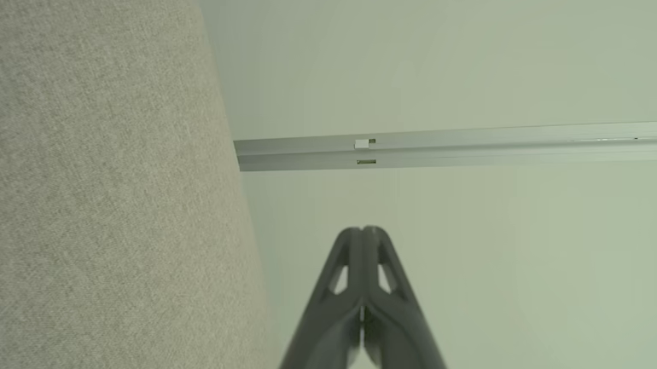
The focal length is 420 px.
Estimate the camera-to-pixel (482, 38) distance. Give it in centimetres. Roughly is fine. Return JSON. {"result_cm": 59}
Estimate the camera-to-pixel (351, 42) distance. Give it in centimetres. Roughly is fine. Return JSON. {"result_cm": 63}
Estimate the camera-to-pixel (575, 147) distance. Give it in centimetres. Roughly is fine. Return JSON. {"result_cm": 66}
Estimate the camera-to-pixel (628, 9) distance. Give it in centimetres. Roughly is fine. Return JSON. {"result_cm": 54}
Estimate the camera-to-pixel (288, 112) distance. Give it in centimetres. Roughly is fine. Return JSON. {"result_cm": 70}
